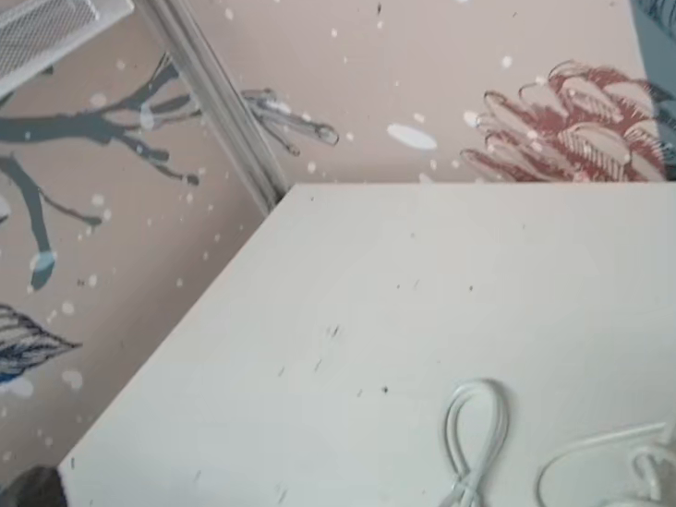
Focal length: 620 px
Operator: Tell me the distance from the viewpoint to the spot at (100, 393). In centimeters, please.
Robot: 79.7 centimeters
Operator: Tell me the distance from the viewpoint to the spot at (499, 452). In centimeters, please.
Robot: 45.7 centimeters
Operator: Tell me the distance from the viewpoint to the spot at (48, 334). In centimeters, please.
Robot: 74.8 centimeters
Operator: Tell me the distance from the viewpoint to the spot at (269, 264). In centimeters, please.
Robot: 77.6 centimeters
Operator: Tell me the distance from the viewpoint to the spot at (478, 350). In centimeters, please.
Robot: 53.1 centimeters
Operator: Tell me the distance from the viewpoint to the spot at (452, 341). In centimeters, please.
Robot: 55.0 centimeters
